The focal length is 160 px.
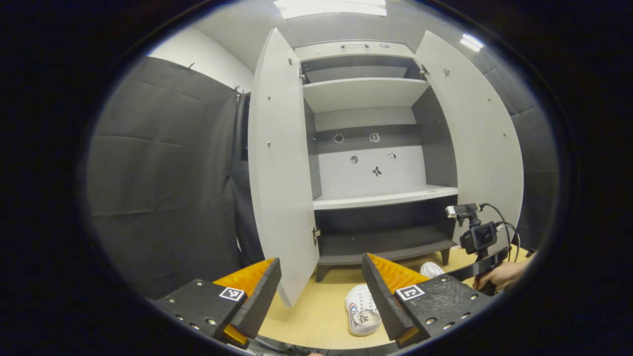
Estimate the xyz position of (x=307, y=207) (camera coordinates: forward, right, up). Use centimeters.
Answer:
(41.6, -2.4, -8.4)

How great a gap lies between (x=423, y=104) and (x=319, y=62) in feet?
1.61

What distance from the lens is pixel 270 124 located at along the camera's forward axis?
25.5cm

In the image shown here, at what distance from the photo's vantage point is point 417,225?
0.56 m

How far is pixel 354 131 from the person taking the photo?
679mm

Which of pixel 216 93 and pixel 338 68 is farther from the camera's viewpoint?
pixel 216 93

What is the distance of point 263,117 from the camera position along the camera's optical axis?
23.4 centimetres

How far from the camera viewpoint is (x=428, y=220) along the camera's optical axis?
22.67 inches

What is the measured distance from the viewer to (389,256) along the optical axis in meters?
0.38

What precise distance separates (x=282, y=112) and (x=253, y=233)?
2.574 ft

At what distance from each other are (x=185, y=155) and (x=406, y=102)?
4.085ft

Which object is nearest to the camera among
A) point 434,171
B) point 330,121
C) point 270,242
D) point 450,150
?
point 270,242

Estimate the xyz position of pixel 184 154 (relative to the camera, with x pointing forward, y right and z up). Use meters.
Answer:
(0.688, -0.788, 0.174)

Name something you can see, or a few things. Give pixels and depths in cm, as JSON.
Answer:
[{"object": "open cabinet", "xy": [380, 200], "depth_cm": 41.9}]

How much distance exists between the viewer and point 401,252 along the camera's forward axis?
15.08 inches

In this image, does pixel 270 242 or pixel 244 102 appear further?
pixel 244 102

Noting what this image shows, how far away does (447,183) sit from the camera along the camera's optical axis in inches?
16.54

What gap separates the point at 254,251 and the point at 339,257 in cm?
63.4
